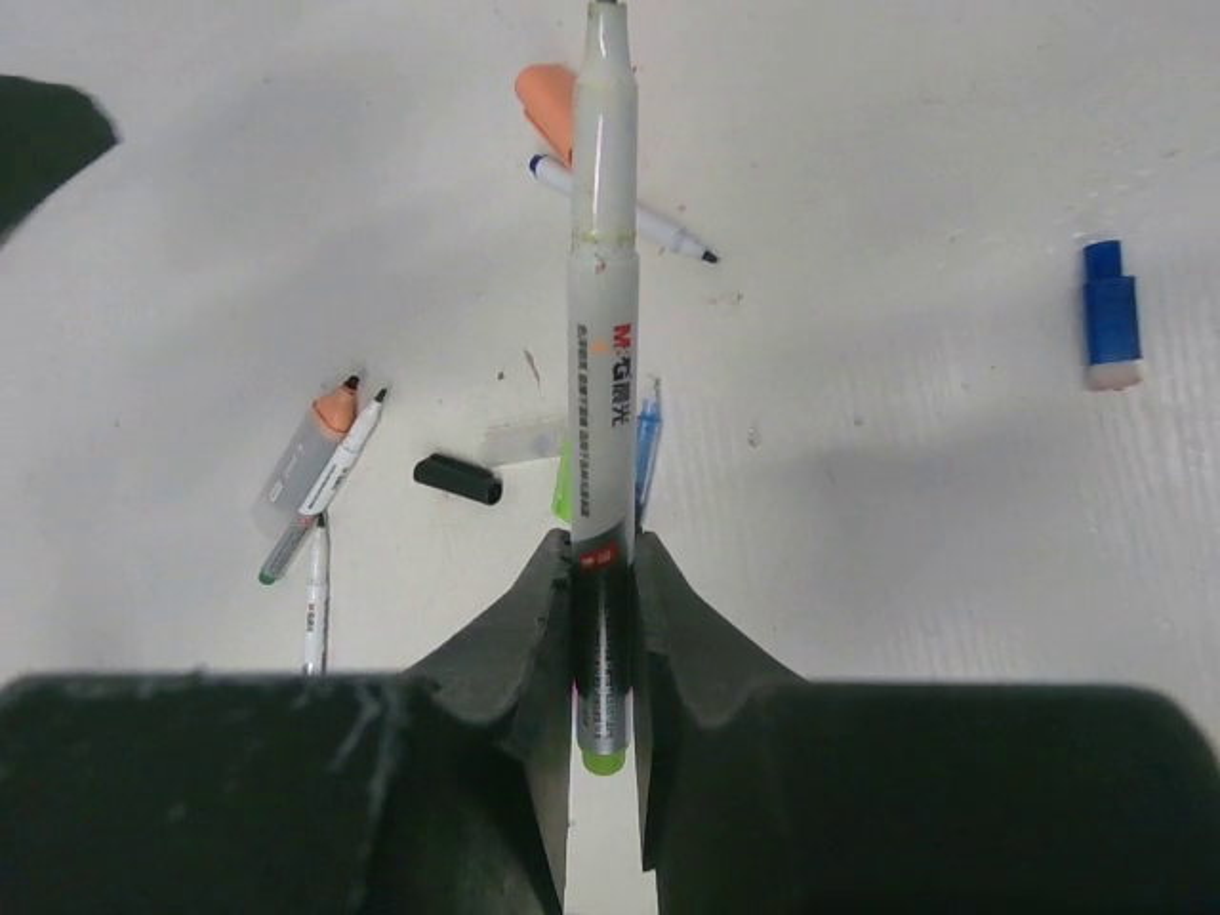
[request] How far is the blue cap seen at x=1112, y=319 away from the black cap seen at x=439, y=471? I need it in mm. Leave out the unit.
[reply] 245
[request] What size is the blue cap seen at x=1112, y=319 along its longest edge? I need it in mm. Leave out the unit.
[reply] 32
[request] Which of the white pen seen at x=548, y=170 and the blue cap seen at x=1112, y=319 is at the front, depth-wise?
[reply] blue cap
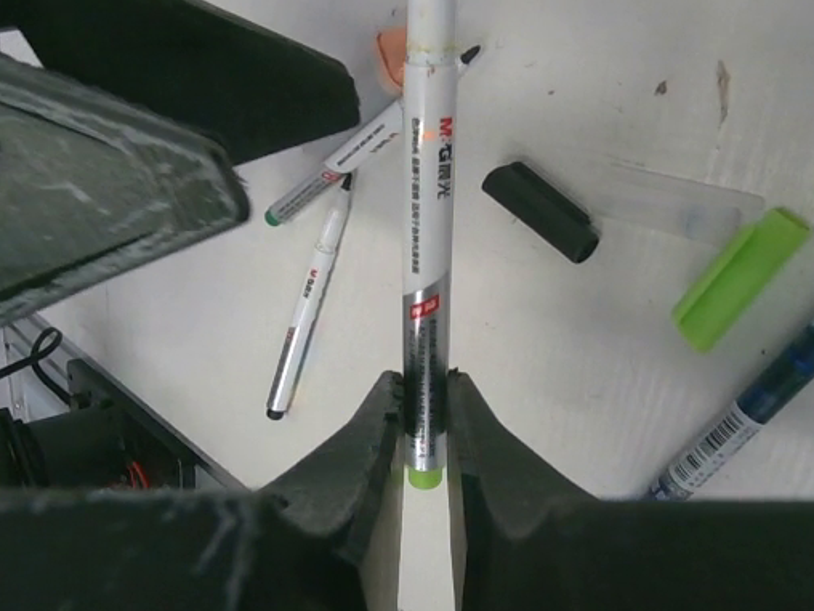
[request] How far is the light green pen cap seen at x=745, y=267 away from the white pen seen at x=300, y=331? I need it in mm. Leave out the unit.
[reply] 195
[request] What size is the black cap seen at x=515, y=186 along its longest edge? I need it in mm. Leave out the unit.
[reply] 40
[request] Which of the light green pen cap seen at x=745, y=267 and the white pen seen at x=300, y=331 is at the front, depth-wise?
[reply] light green pen cap
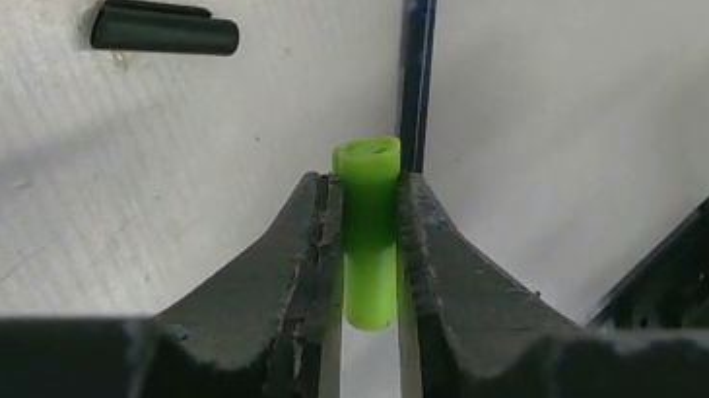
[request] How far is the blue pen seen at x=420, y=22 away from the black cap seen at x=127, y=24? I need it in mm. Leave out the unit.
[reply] 108
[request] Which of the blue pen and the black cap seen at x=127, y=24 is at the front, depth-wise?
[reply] black cap
